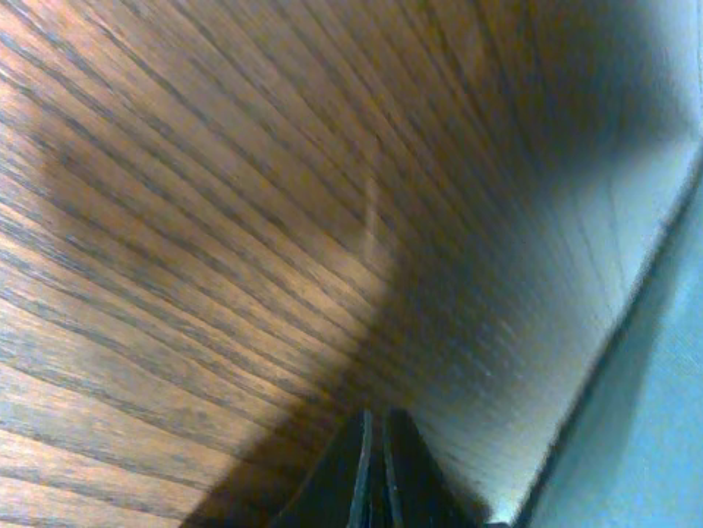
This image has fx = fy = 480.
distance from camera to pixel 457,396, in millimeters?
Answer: Roughly 192mm
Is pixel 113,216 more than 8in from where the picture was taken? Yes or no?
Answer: No
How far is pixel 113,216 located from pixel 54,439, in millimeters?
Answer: Roughly 52mm
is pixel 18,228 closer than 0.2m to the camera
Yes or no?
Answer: Yes
